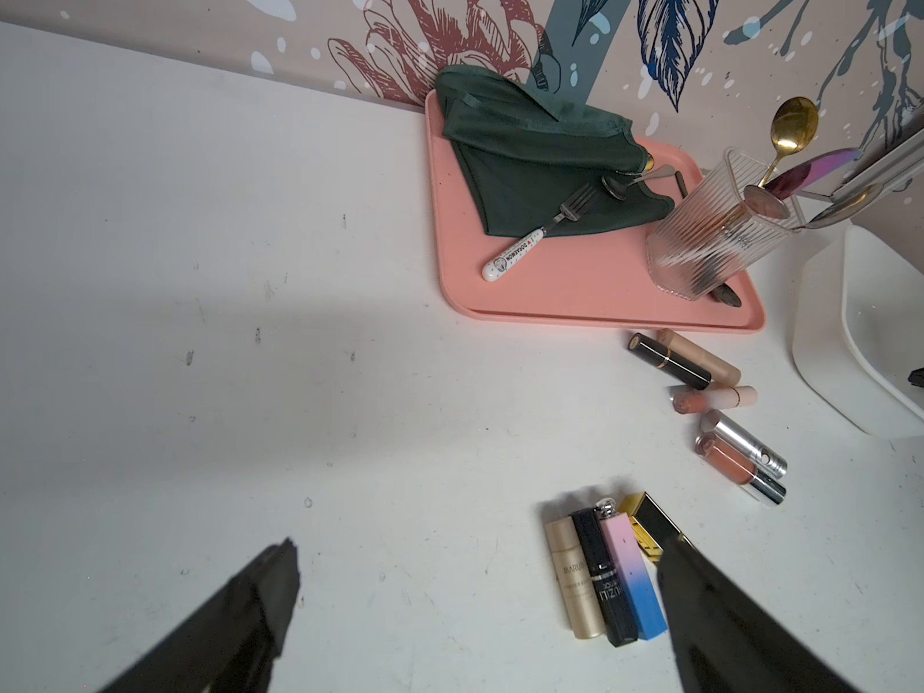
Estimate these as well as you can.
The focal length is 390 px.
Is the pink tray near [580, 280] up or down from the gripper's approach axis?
Down
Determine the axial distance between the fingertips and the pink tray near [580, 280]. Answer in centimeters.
30.5 centimetres
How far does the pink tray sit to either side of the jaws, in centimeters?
Right: 10.0 centimetres
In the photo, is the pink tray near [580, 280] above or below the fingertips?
Above
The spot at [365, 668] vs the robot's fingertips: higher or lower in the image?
Lower
